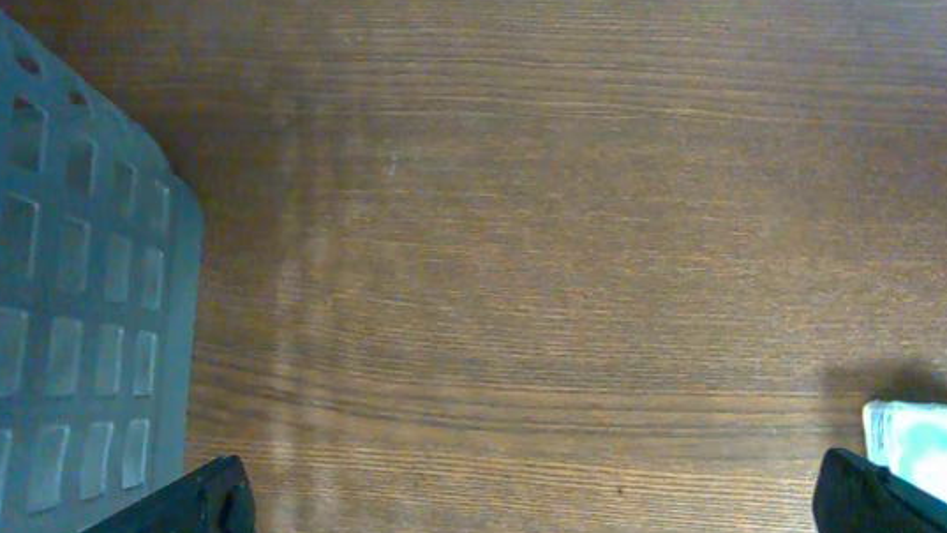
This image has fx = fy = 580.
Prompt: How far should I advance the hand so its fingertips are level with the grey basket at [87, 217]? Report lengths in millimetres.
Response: 134 millimetres from the fingertips.

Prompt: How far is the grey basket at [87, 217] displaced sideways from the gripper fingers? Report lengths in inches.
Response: Approximately 6.8 inches to the left.

